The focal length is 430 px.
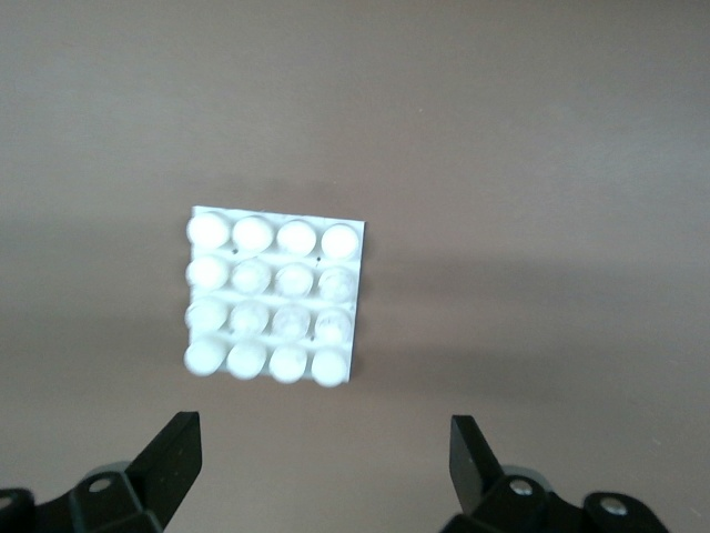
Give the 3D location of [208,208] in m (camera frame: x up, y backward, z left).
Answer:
(0.045, -0.321, 0.112)

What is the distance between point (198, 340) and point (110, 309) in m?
0.076

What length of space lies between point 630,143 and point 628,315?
13.4cm

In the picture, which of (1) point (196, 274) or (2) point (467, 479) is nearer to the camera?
(2) point (467, 479)

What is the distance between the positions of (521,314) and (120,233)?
0.319 m

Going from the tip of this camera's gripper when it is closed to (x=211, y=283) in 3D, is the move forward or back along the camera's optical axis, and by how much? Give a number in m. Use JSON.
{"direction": "forward", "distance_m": 0.152}

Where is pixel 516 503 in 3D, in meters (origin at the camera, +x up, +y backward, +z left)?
(-0.054, -0.098, -0.037)

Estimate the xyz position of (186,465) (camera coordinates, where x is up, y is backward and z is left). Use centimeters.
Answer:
(-6.4, -13.8, 5.6)

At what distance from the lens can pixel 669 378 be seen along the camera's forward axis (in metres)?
0.352

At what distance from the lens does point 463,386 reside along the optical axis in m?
0.351

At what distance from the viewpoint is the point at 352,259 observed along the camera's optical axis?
1.070 ft

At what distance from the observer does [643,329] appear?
1.129 feet

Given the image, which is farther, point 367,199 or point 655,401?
point 655,401

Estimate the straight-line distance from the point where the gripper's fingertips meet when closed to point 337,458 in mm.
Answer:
222

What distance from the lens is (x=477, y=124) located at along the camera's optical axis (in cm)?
31.5

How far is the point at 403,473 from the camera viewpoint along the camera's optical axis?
0.365 metres

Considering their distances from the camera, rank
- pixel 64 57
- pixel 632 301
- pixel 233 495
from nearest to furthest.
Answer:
1. pixel 64 57
2. pixel 632 301
3. pixel 233 495

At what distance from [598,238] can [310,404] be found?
26.5 cm

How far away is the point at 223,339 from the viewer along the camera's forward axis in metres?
0.339

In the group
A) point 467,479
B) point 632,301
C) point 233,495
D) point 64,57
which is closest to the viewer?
point 467,479

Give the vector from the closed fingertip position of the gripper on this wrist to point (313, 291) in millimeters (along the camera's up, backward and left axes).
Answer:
(42, -170, 24)

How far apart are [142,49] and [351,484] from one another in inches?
14.87

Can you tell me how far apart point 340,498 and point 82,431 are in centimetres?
22.4

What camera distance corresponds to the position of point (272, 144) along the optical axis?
1.039 ft

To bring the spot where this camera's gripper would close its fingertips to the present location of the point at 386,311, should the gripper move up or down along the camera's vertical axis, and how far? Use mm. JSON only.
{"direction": "up", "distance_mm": 26}

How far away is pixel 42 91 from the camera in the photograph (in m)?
0.308
